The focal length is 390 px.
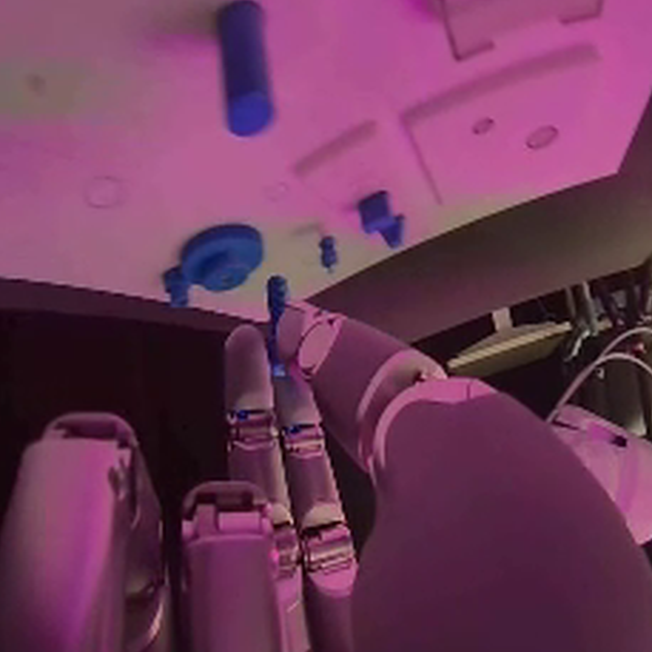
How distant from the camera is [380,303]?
0.52 m

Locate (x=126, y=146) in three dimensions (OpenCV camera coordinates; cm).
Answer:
(-9.8, -7.5, 17.8)

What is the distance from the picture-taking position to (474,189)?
29.0cm

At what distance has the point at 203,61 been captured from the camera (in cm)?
15.4

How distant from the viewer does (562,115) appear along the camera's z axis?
211mm

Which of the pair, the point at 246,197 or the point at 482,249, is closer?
the point at 246,197

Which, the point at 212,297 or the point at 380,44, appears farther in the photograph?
the point at 212,297

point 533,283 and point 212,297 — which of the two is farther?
point 533,283

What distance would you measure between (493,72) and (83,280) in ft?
0.91

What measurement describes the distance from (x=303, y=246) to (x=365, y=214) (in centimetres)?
7.5

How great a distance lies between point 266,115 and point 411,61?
0.316 feet

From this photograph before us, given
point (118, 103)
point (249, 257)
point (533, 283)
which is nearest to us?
point (118, 103)

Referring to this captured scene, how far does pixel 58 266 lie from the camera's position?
230 mm

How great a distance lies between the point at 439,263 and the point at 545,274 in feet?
0.82

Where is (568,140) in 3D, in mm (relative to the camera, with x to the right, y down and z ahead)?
(166, -119, 240)

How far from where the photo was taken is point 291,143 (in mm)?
215

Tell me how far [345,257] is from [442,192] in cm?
10.7

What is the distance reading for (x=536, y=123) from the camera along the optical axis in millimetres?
217

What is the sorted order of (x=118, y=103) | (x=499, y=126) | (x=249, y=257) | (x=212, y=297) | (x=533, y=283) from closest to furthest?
1. (x=118, y=103)
2. (x=499, y=126)
3. (x=249, y=257)
4. (x=212, y=297)
5. (x=533, y=283)

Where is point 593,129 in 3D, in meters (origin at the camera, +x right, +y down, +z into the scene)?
(0.183, -0.128, 0.231)

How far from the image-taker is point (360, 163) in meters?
0.24

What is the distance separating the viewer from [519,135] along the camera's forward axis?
228mm

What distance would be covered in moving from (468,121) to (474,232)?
0.18 metres
